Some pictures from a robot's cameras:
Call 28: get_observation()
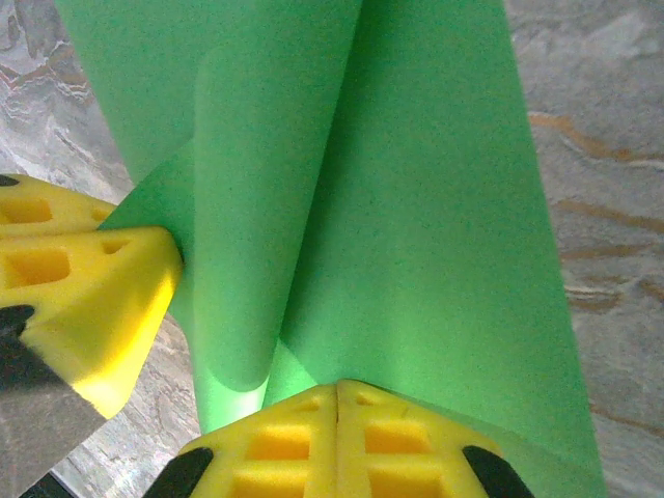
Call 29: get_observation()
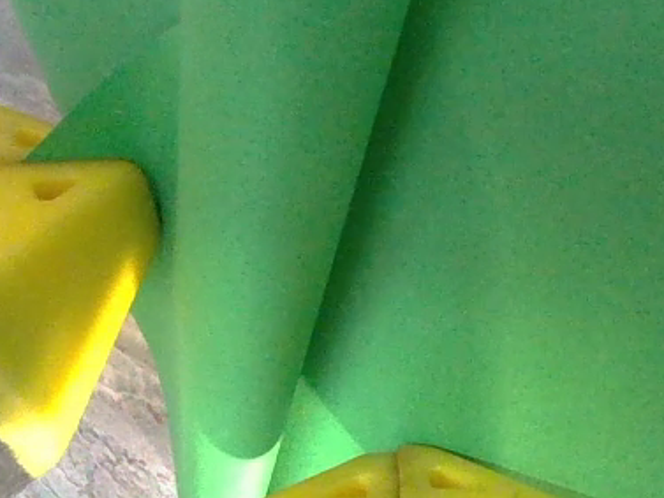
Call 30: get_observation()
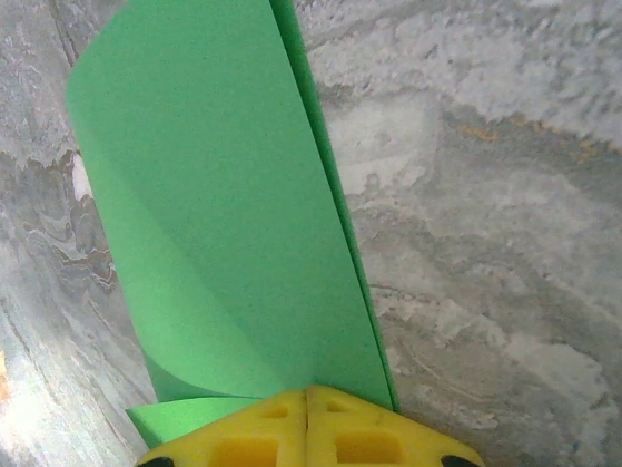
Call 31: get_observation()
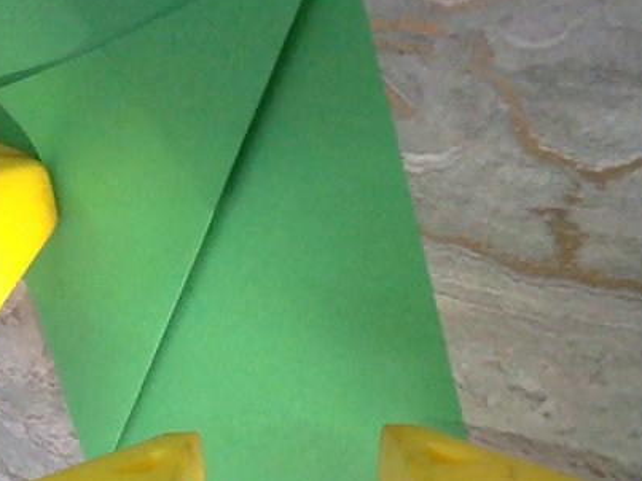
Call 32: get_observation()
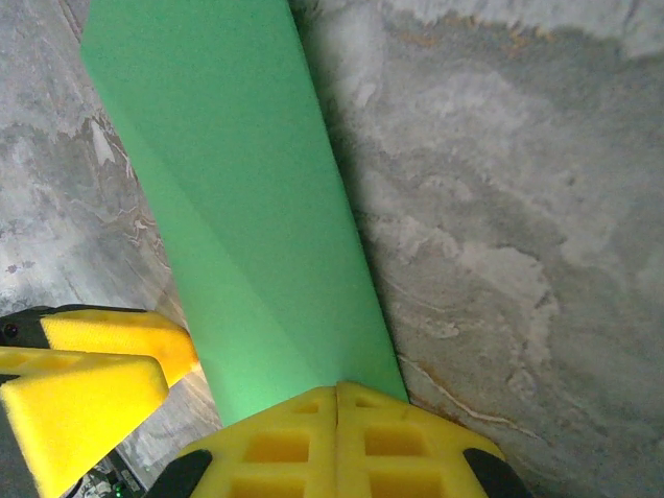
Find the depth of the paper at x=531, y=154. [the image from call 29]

About 2.6 in.

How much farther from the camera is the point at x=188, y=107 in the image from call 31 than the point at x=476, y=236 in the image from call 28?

1.6 in.

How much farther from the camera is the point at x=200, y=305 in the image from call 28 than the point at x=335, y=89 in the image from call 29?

1.0 in.

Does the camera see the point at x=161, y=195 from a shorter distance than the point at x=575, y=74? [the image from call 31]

No.

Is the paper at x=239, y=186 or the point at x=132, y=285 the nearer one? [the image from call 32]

The paper at x=239, y=186.

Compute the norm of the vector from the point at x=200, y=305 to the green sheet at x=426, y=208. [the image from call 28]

About 2.3 in.

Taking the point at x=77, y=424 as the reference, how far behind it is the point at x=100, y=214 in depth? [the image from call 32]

About 3.4 in.

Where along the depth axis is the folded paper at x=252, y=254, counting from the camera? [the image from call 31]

About 4.3 in.

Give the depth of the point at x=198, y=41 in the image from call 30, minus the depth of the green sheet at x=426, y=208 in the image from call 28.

1.2 in.

